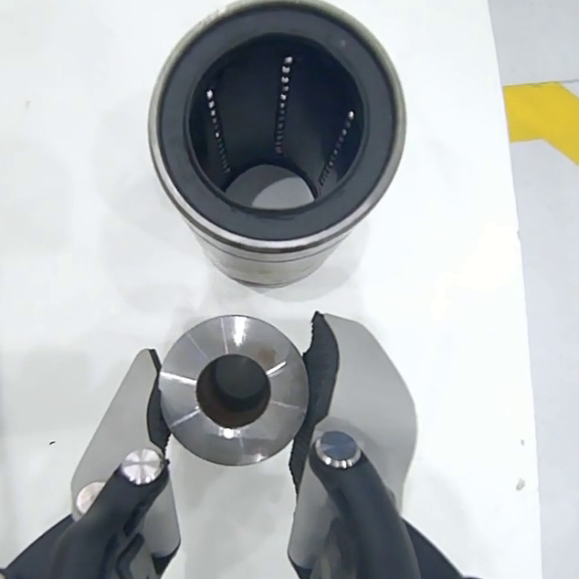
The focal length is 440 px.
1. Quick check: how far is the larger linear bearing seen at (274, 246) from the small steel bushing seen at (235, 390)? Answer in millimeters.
35 mm
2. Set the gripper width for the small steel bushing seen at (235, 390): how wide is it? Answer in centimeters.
3 cm
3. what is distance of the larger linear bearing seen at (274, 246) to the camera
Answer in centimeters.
9 cm
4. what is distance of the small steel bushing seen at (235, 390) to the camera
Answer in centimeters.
10 cm
